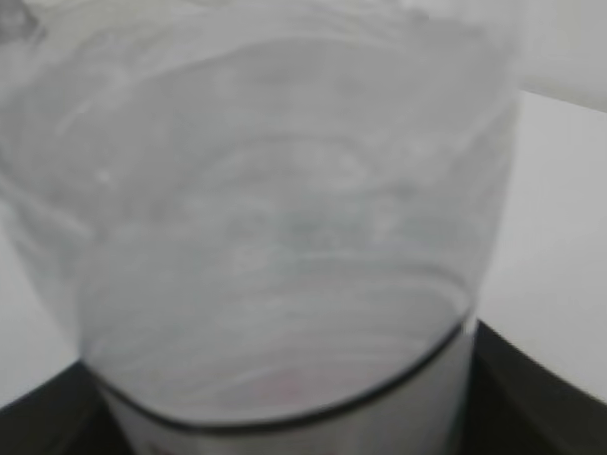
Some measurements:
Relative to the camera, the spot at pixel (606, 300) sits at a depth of twenty-one centimetres.
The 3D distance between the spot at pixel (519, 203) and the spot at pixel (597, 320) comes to eight centimetres.
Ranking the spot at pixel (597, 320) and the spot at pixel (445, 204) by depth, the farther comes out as the spot at pixel (445, 204).
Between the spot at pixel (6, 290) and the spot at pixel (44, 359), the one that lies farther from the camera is the spot at pixel (6, 290).
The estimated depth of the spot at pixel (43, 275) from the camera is twenty-seven centimetres.
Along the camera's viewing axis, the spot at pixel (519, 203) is twenty-six centimetres out.
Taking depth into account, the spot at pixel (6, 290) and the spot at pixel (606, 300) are thirty centimetres apart.
